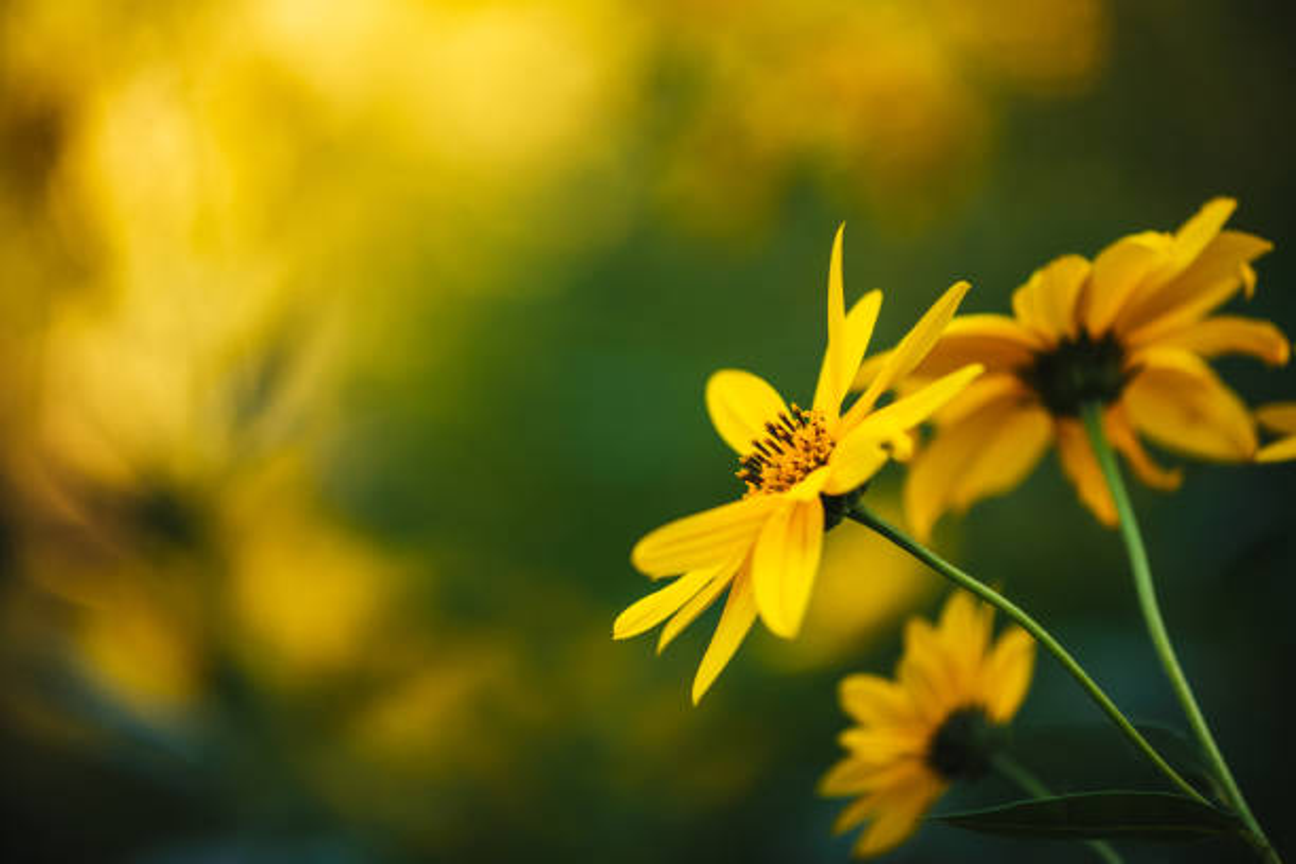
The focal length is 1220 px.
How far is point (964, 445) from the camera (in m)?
0.231
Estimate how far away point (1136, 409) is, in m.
0.230
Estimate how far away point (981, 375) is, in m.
0.218
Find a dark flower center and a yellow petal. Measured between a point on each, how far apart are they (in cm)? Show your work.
Dark flower center: pixel (1078, 373), depth ≈ 20.8 cm
Yellow petal: pixel (843, 335), depth ≈ 18.1 cm
Gap in the image plane ≈ 4.5 cm
Depth gap = 20.8 − 18.1 = 2.7 cm
Distance = √(gap in the image plane² + depth gap²) = √(4.5² + 2.7²) = 5.2 cm
